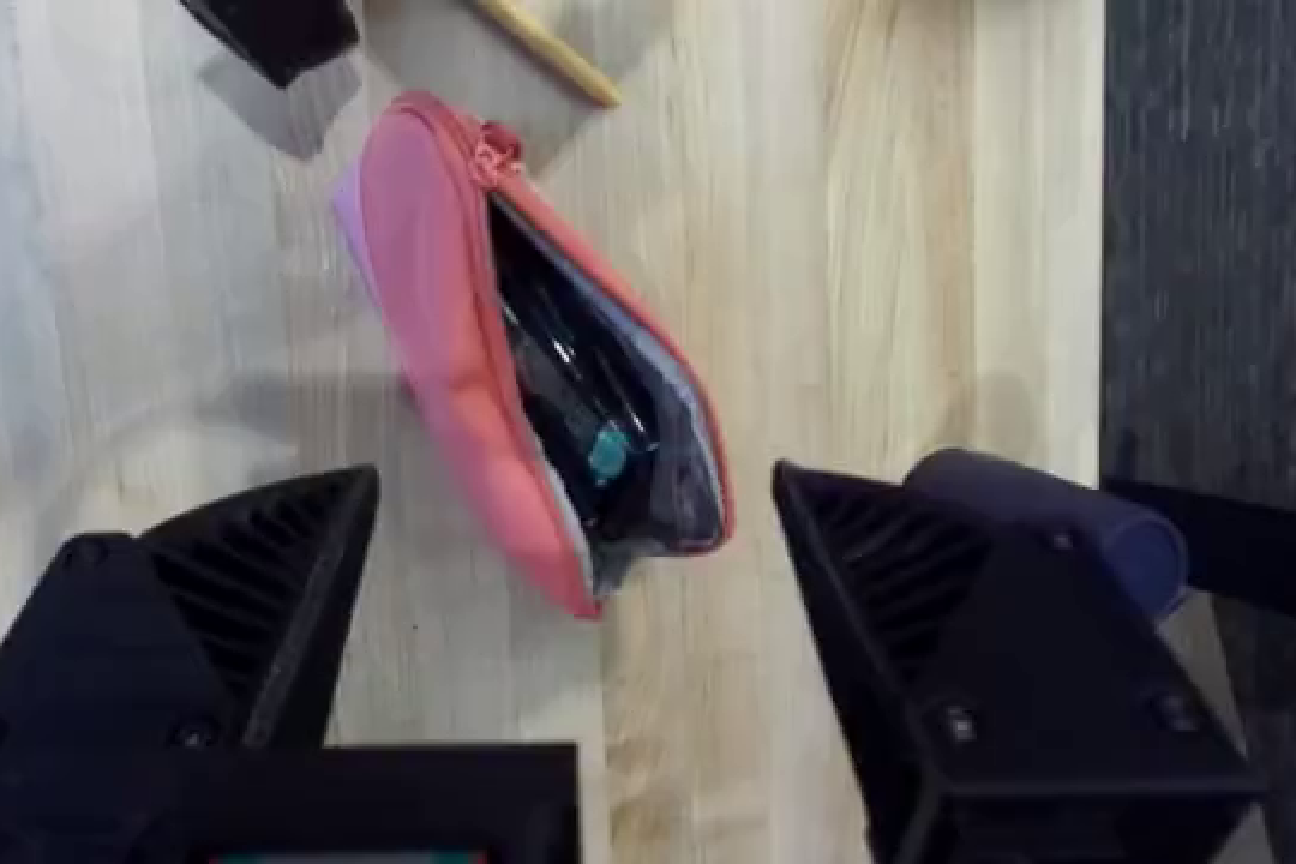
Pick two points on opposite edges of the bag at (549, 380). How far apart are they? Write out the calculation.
Physical size ≈ 22.2 cm
Edges: (391, 108), (651, 556)
Apparent size = √((651 - 391)² + (556 - 108)²) = 518 px
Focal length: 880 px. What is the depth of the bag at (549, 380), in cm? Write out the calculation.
Depth = focal length × physical size / apparent size = 880 × 22.2 / 518 = 37.7 cm
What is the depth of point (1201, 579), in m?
1.307
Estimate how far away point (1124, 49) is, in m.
1.485
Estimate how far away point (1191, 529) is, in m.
1.310
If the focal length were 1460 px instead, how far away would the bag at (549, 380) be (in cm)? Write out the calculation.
Depth = focal length × physical size / apparent size = 1460 × 22.2 / 518 = 62.6 cm
